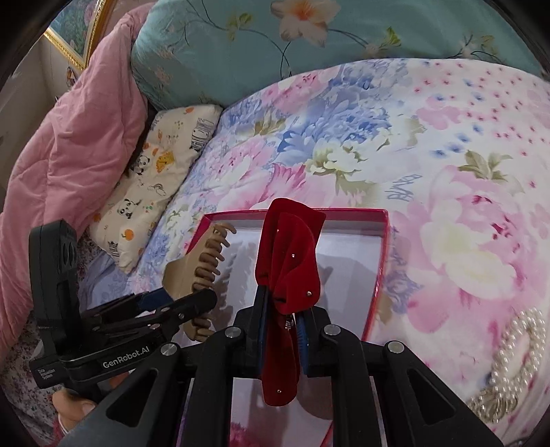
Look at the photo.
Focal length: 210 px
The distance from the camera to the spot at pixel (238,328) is 7.7 centimetres.
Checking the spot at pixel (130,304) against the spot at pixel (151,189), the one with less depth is the spot at pixel (130,304).
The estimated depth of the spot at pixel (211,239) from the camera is 19.8 centimetres.
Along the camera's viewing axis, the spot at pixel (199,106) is 41.3 centimetres out.
